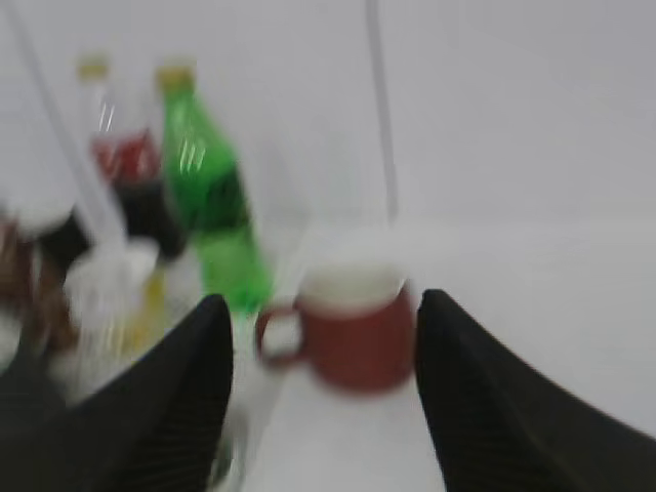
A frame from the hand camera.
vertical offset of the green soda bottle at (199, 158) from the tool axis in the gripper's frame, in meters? For the arm to point straight at the green soda bottle at (199, 158), its up/down shift in the end effector's frame is 0.04 m down.
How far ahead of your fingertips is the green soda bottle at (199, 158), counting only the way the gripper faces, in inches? The green soda bottle at (199, 158) is 11 in ahead.
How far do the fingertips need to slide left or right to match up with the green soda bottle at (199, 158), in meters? Probably 0.09 m to the left.
